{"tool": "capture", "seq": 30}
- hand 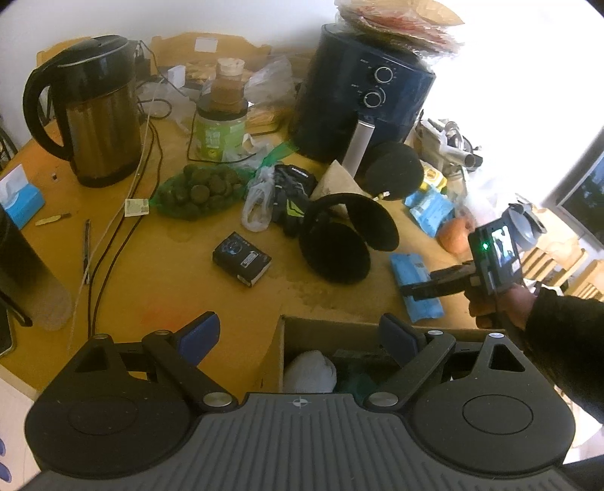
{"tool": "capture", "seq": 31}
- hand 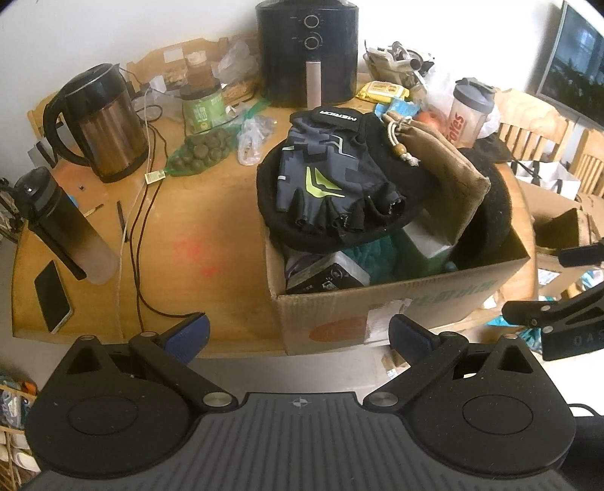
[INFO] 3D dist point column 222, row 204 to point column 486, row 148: 63.4 cm
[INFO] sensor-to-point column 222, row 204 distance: 48.0 cm
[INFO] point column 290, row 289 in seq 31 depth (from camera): 28.2 cm
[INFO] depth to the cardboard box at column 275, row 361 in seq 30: 19.6 cm
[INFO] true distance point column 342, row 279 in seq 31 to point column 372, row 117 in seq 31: 15.7 cm
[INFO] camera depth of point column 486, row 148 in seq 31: 55.7 cm
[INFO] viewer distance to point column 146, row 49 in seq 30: 63.3 cm
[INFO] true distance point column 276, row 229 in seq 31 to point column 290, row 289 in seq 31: 8.8 cm
